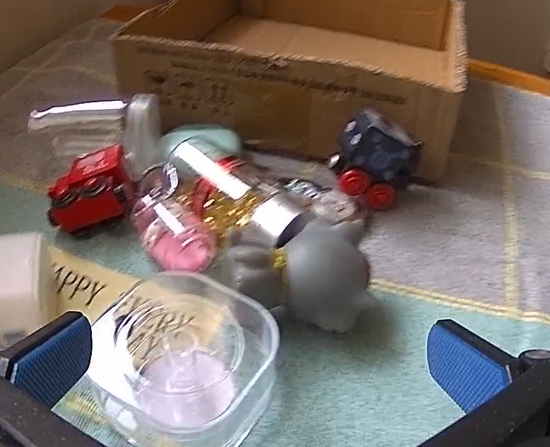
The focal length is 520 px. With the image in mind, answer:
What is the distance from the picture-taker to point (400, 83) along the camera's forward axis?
1.042 ft

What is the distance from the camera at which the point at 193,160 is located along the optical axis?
0.997 feet

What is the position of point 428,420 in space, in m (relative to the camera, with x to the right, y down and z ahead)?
(0.072, 0.093, 0.227)

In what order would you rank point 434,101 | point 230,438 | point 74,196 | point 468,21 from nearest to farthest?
point 230,438 → point 74,196 → point 434,101 → point 468,21

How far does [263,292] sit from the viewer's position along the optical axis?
23.5cm

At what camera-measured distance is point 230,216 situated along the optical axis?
282 mm

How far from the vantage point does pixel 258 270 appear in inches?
9.34

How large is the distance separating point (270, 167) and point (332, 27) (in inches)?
10.09

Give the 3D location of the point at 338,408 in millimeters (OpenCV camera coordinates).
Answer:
(30, 86, 232)

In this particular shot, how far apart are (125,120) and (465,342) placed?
27.9 centimetres

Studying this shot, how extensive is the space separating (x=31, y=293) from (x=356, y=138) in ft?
0.67

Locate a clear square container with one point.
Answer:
(188, 364)

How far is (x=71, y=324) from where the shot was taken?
0.386ft

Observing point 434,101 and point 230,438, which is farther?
point 434,101

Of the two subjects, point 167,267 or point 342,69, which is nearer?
point 167,267

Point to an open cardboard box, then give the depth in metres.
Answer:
[290,70], 0.334 metres

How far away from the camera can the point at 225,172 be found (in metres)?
0.29

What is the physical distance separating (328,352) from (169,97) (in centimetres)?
22.2

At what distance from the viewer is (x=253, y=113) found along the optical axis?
364 mm
